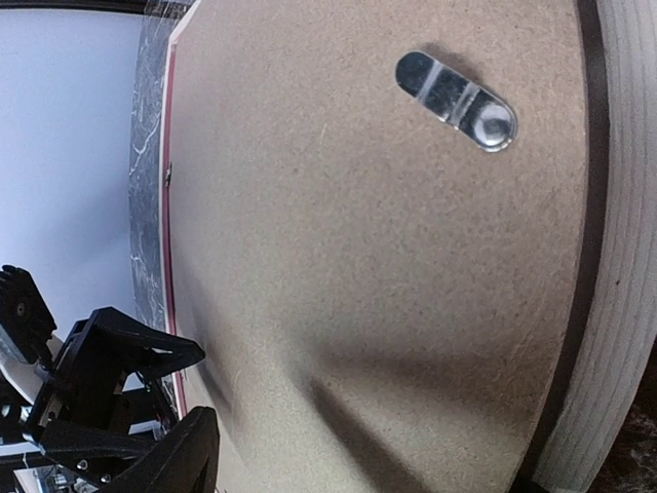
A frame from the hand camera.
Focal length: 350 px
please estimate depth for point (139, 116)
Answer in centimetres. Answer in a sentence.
From the viewpoint of this photo, point (139, 116) is 51.1 cm away.
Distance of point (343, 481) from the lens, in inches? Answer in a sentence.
Relative to the camera, point (343, 481) sits at a depth of 3.9 in.
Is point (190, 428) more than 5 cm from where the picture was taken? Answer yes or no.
yes
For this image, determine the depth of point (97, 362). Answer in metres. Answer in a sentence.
In this image, the depth of point (97, 362) is roughly 0.200 m.
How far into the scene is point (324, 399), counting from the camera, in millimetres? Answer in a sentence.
Point (324, 399) is at a depth of 102 mm.
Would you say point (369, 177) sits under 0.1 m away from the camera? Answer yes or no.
yes
